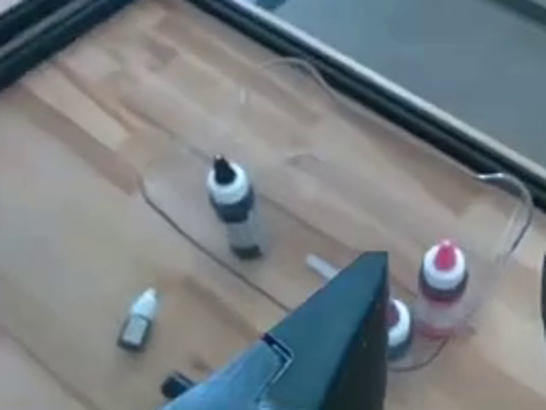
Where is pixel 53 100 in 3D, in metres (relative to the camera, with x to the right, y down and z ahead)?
(-0.210, -0.104, 0.713)

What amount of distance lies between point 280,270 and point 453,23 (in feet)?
4.896

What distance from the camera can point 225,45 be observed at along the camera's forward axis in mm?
722

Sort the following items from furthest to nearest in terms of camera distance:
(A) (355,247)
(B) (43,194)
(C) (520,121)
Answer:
(C) (520,121)
(B) (43,194)
(A) (355,247)

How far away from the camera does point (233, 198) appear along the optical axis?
51.2 centimetres

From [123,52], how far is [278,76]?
0.552 feet

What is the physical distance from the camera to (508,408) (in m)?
0.473

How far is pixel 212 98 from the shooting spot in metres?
0.683

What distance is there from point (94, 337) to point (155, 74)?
0.280 meters

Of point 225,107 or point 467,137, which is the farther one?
point 225,107

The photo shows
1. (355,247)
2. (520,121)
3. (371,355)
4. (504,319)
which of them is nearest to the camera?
(371,355)

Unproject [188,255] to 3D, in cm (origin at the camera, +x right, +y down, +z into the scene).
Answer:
(-6.7, 4.2, 59.0)

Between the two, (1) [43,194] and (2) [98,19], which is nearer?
(1) [43,194]

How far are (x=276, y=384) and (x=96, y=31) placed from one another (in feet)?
2.445

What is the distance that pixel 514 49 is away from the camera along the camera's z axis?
5.776ft

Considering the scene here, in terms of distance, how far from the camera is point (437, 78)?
174.2 cm

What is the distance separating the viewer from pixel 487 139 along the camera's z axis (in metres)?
0.591

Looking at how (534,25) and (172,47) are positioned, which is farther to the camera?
(534,25)

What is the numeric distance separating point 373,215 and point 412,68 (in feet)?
4.214

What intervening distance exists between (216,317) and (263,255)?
0.063 m

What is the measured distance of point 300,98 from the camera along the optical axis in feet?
2.185

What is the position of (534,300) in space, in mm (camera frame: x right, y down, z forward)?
(211, 79, 513)

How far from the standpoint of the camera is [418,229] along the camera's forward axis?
0.566 metres
